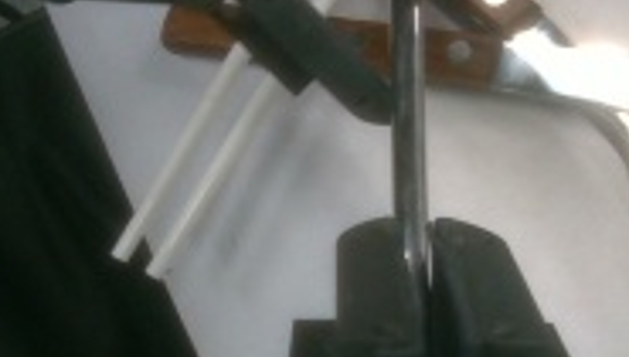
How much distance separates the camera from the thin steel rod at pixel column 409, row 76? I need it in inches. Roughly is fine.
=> 4 in
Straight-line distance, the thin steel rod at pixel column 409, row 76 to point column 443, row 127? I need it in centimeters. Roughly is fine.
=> 9 cm
